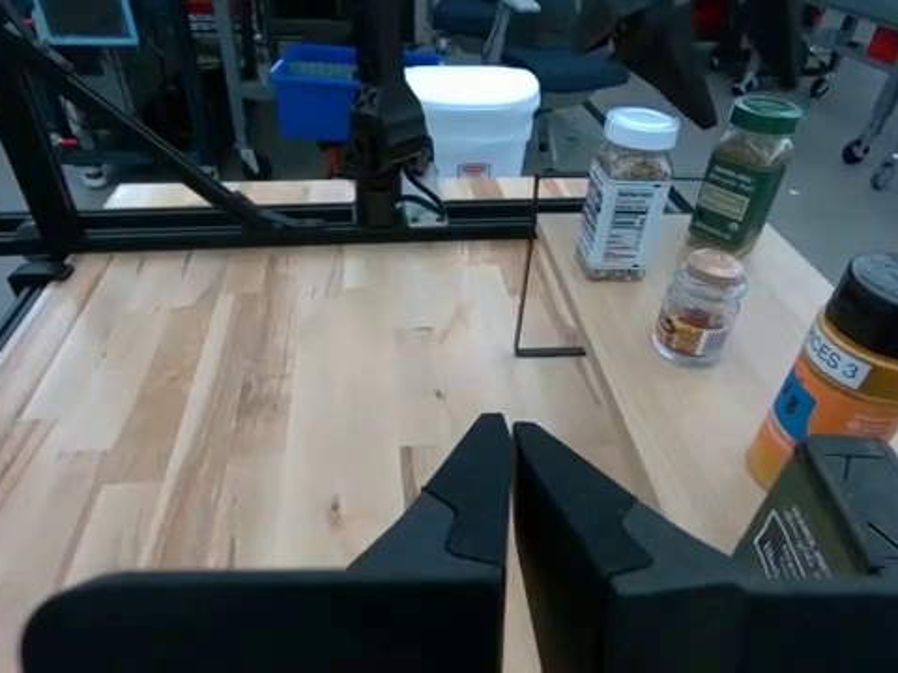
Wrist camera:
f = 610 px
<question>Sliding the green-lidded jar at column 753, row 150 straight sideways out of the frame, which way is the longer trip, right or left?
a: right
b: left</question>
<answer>b</answer>
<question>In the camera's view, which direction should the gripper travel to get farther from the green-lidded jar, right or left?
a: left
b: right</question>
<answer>a</answer>
